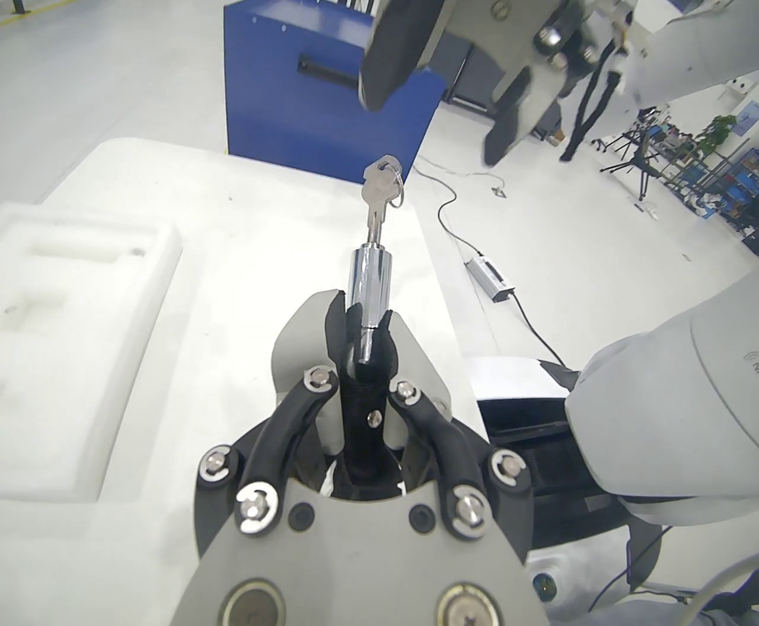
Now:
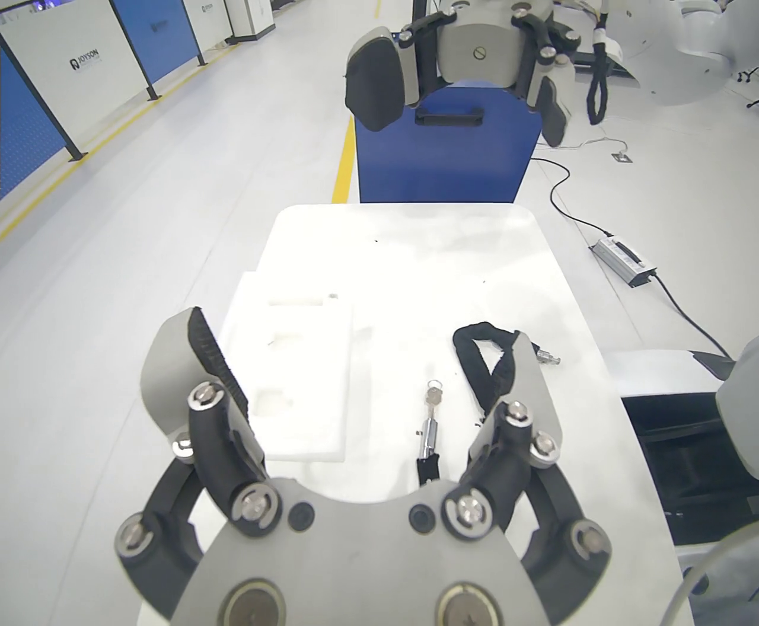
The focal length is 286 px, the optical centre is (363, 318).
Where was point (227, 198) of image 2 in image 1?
[78, 137]
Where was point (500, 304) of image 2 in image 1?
hidden
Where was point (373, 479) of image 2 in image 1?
[141, 527]
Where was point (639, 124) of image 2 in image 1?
[516, 167]
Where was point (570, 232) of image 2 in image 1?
[449, 247]
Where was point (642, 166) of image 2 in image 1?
[514, 203]
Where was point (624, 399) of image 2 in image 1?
[479, 402]
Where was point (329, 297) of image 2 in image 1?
[131, 253]
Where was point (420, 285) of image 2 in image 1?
[275, 258]
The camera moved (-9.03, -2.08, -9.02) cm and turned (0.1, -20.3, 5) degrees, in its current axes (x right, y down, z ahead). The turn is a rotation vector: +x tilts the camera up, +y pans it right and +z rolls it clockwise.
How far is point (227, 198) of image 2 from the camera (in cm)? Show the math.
In image 1: (78, 137)
Lens distortion: too large to triangulate
Depth by eye ≈ 180.7 cm
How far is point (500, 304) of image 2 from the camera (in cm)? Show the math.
In image 1: hidden, so can't triangulate
Depth by eye ≈ 49.2 cm
